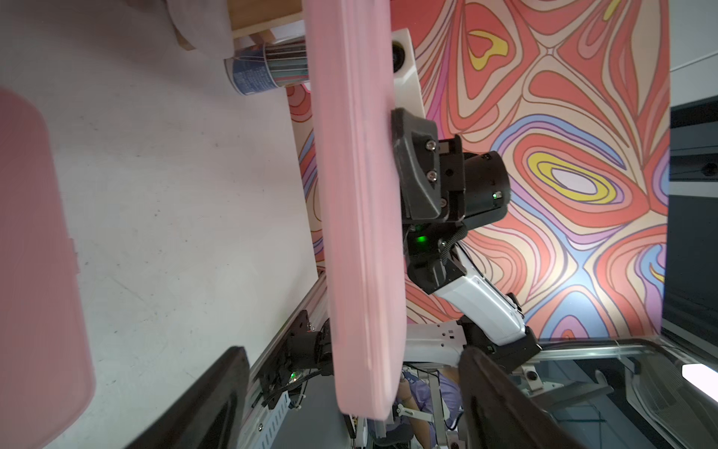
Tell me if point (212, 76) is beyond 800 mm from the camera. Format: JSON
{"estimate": false}

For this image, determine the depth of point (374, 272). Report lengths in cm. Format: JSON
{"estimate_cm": 9.2}

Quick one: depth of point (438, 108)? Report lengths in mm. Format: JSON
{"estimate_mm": 673}

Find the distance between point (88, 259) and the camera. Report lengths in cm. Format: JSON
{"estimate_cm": 20.6}

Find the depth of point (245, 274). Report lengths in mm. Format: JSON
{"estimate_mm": 399}

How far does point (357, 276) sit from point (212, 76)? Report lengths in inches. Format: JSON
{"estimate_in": 16.8}

